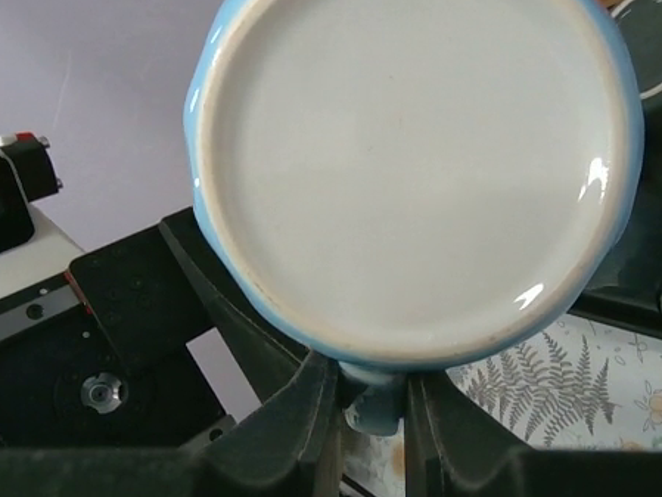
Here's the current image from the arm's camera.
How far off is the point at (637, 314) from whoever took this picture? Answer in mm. 401
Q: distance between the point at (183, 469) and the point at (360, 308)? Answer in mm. 67
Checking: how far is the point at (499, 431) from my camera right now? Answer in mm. 84
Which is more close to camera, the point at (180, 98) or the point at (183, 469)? point at (183, 469)
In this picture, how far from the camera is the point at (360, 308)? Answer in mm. 100
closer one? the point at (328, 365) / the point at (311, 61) point at (311, 61)
